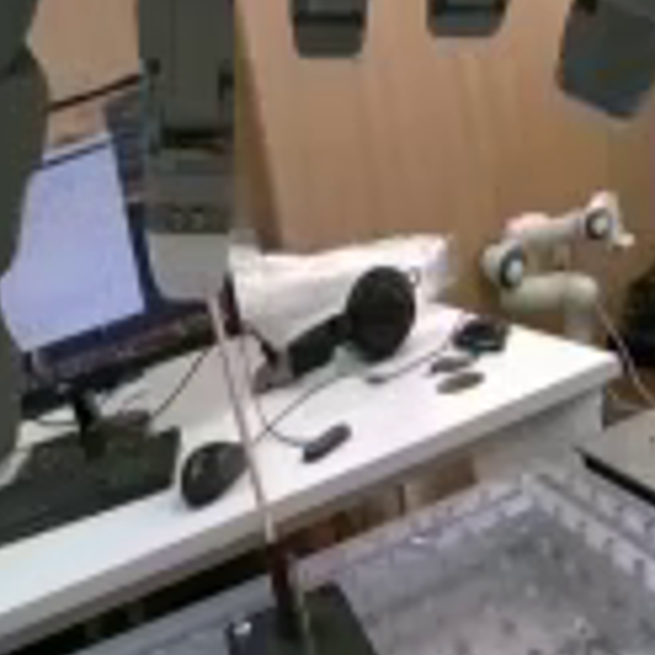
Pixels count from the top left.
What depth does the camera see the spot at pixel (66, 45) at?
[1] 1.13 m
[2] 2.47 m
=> [2]
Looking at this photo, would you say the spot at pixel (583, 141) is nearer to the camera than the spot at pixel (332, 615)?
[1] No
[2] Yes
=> [1]
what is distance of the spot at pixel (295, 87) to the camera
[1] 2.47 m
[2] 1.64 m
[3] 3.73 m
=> [1]
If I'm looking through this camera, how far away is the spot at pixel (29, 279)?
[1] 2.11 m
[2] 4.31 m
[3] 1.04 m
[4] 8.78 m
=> [3]
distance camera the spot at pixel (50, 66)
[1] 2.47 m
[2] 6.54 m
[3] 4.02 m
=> [1]
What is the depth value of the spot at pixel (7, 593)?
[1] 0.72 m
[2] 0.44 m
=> [1]
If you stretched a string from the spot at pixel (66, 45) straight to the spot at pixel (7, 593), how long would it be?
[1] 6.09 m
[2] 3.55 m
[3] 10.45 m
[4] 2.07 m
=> [4]
